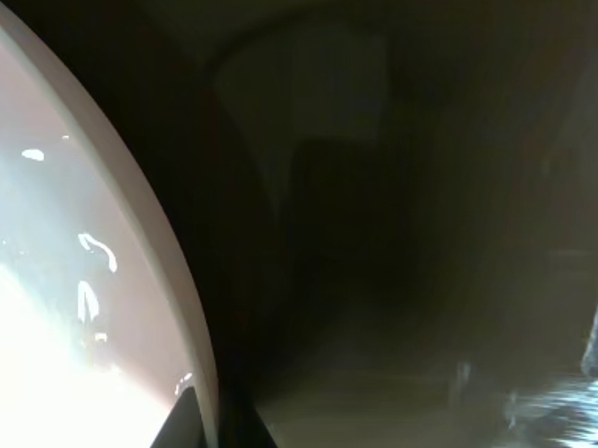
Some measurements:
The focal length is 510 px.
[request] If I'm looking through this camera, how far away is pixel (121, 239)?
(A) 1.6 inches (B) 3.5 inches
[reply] B
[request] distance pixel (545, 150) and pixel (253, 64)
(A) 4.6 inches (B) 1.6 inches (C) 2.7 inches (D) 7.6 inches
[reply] B
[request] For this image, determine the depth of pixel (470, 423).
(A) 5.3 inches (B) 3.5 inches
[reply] B
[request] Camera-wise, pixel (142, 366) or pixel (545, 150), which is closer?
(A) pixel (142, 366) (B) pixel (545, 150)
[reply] B
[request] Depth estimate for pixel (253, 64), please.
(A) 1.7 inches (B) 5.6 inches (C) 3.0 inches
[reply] C
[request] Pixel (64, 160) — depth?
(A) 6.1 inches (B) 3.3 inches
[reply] B
